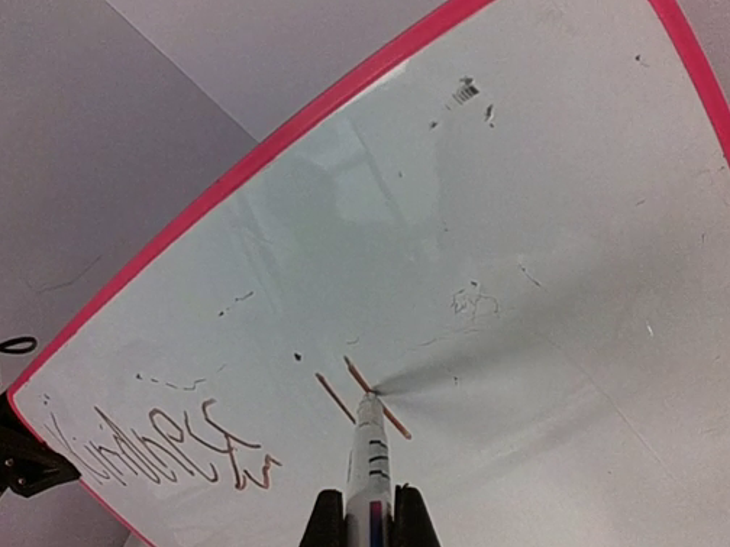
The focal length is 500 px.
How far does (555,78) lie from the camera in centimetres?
10.3

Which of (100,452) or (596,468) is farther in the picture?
(100,452)

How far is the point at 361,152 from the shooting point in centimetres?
12.7

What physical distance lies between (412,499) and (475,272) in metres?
0.067

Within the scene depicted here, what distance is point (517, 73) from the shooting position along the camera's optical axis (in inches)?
4.13

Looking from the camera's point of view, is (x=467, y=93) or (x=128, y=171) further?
(x=128, y=171)

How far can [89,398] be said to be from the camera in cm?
23.6

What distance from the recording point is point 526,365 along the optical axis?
0.144m

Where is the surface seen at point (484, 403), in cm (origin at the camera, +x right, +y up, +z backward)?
(3.9, -4.2, -15.6)

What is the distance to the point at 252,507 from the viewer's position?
0.235m

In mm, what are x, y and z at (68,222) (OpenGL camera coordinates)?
(-440, 73, -651)

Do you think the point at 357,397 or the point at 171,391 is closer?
the point at 357,397

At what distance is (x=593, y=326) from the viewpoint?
0.131m

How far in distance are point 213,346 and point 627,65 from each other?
0.532 ft

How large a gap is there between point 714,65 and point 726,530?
0.388 meters

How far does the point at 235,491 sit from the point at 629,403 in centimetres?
18.9

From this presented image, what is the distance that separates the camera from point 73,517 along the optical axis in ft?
2.026

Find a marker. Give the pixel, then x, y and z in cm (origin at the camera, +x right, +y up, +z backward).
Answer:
(370, 466), at (0.1, -4.6, -11.3)
